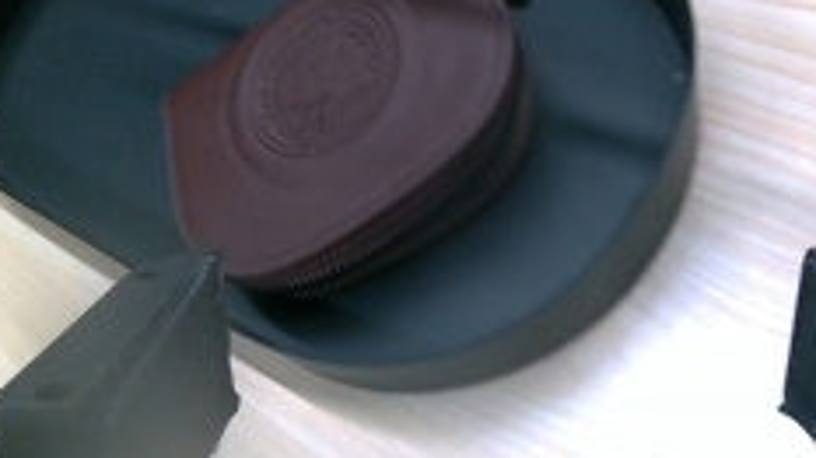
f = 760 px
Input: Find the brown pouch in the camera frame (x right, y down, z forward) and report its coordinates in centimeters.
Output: (-2.3, -3.2, 19.9)
